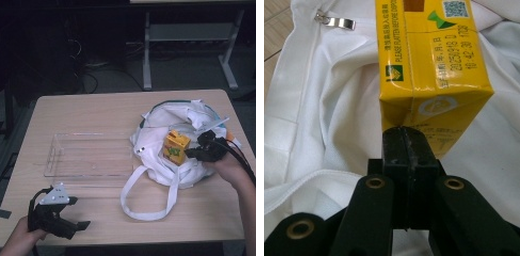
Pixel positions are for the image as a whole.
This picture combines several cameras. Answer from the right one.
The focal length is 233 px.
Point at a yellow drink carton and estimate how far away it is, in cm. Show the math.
Pixel: (431, 59)
Edge pixels: (381, 80), (487, 75)
Size in pixels = √((487 − 381)² + (80 − 75)²) = 106 px
Actual size ≈ 4.0 cm
Distance from the camera = focal length × actual size ÷ size in pixels = 233 × 4.0 ÷ 106 = 8.8 cm
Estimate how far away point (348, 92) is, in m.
0.174
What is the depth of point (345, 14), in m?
0.212
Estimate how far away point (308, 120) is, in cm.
16.3
